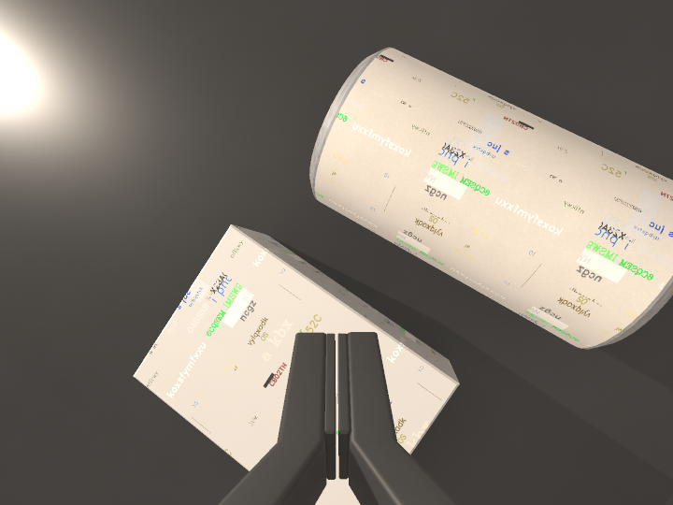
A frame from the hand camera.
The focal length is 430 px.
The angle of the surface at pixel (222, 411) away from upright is 90 degrees.
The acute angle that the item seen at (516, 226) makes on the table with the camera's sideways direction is 30 degrees.
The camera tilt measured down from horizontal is 80 degrees.
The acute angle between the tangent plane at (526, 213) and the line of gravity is 79 degrees.
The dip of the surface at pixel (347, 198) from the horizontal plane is 59 degrees.
